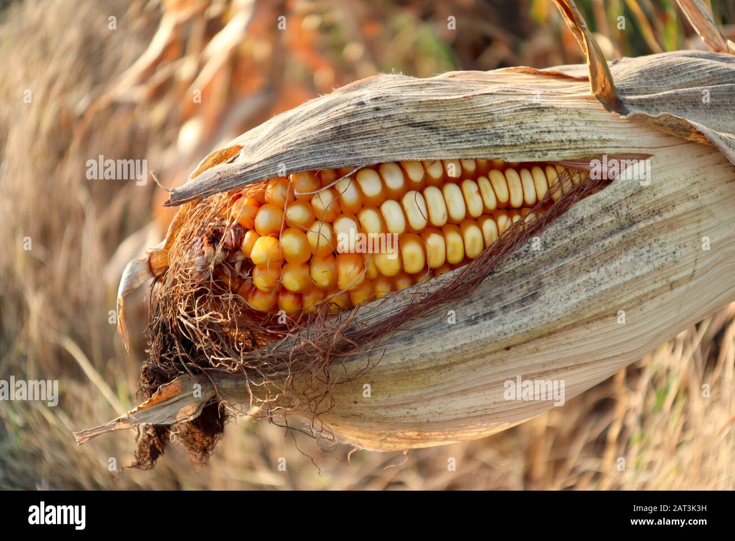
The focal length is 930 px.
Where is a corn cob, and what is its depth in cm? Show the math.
Pixel: (383, 220)
Edge pixels: (227, 279), (580, 176)
Span in pixels = √((580 - 227)² + (279 - 176)²) = 368 px
Actual span ≈ 10.0 cm
Depth = focal length · actual span / span in pixels = 930 · 10.0 / 368 = 25.3 cm
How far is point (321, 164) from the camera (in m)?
0.245
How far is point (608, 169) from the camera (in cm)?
26.1
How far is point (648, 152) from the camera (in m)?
0.266
